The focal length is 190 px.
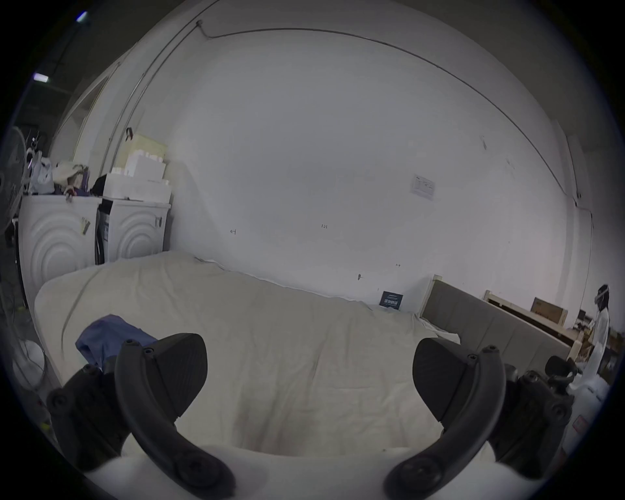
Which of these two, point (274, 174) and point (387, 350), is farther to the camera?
point (274, 174)

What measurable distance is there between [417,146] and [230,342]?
1726 mm

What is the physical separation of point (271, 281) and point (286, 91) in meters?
1.535

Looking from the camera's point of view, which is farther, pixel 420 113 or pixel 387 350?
pixel 420 113

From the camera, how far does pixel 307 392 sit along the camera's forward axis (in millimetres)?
406

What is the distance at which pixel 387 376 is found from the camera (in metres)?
0.515

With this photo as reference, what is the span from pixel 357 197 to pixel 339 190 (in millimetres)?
139

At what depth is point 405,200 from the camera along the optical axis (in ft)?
4.076

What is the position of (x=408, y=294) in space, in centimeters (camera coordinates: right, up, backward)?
(75.8, -34.6, -131.7)

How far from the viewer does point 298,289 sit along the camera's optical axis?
47.84 inches

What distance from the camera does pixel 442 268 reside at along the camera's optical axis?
1291 millimetres

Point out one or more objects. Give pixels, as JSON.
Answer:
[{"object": "blue shirt", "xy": [111, 335]}]

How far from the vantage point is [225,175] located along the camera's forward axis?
48.91 inches

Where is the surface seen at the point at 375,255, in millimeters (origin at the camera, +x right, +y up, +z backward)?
(452, -34, -1293)

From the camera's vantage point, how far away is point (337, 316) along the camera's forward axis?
0.935m

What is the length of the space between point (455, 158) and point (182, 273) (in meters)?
2.232

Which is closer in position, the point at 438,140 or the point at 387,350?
the point at 387,350

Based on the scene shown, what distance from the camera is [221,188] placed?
1.256 metres
